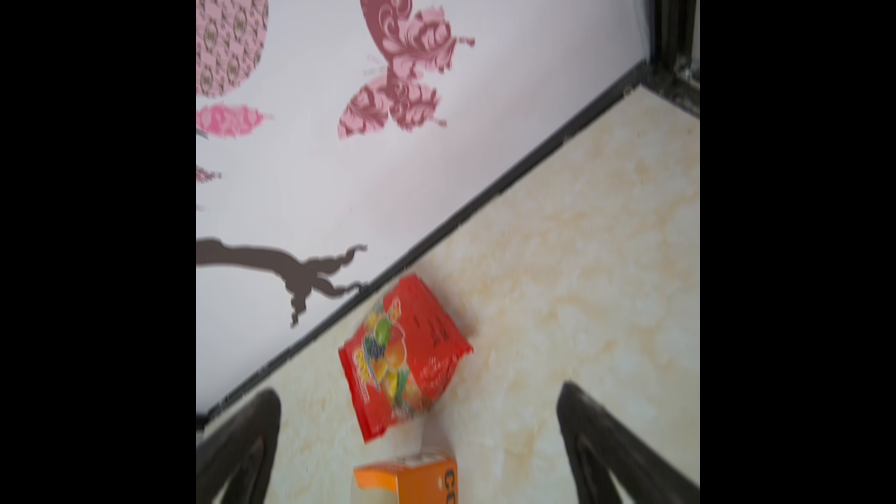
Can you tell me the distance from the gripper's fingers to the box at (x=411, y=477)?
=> 8.6 inches from the fingertips.
